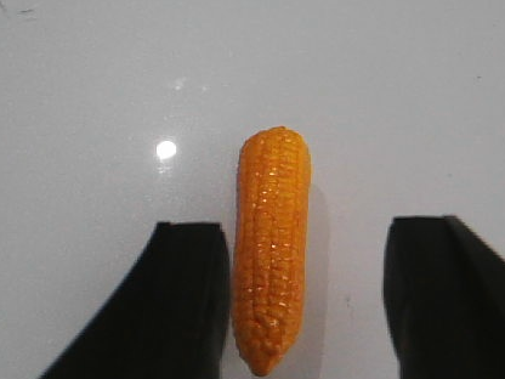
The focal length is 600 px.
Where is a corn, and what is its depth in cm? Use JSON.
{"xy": [276, 170], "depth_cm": 34.3}
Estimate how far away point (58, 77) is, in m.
0.438
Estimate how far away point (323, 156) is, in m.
0.398
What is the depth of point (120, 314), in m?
0.082
